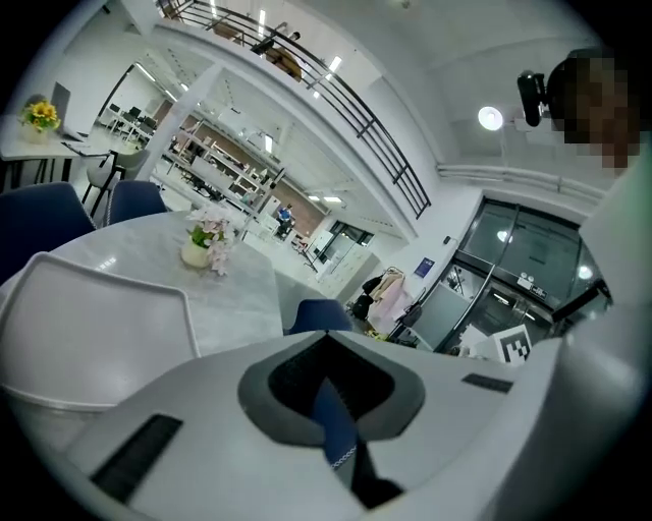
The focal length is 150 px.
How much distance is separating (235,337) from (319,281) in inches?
192.67

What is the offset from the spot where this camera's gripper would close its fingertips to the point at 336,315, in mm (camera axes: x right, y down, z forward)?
(54, 262, 699)

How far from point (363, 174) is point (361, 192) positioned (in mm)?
884

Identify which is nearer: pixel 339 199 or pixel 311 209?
pixel 339 199

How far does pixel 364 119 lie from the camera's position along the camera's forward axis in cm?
236.4

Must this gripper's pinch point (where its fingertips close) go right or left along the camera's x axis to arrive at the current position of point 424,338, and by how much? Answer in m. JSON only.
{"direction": "right", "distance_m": 2.059}

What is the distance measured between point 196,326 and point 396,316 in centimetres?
298.0

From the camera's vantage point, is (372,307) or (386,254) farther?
(386,254)

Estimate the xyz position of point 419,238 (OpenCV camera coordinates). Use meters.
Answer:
(2.423, -0.507, 3.616)

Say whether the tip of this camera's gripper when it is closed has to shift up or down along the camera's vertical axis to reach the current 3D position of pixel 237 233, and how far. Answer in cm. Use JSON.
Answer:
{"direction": "up", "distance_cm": 46.2}

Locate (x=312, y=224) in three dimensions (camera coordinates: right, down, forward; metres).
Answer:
(-0.556, -1.435, 6.415)

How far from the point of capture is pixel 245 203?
2.364m

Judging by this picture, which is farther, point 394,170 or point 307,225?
point 307,225

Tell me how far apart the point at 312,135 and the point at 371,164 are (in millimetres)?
1169

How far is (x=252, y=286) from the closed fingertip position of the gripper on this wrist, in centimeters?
59.4

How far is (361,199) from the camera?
13.139 ft

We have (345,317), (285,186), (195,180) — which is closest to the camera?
(345,317)

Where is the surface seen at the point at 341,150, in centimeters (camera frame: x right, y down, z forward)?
(27.9, -184.4, 230.4)

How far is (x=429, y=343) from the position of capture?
2.558 m

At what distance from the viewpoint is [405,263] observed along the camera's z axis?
3590 mm

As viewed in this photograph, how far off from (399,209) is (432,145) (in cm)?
228.3

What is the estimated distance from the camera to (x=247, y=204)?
8.034 feet

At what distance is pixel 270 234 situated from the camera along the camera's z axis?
5.249 metres

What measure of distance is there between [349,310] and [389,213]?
95.87 inches

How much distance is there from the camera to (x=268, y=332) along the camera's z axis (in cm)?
44.9

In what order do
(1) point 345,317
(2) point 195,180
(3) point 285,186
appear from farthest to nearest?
1. (3) point 285,186
2. (2) point 195,180
3. (1) point 345,317

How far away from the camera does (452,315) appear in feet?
8.161
